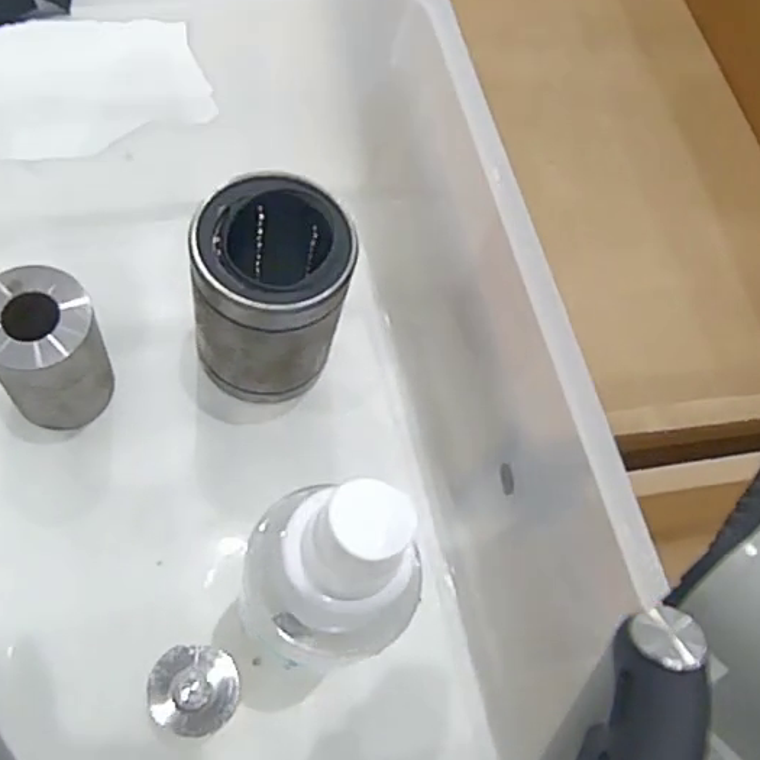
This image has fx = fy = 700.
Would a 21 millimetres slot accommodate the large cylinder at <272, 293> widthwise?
No

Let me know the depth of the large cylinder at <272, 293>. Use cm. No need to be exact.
Approx. 21 centimetres

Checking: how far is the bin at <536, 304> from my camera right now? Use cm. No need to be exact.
Approx. 18 centimetres

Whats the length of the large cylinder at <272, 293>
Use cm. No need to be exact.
Approx. 8 centimetres

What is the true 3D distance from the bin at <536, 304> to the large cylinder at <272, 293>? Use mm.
Approx. 75 millimetres

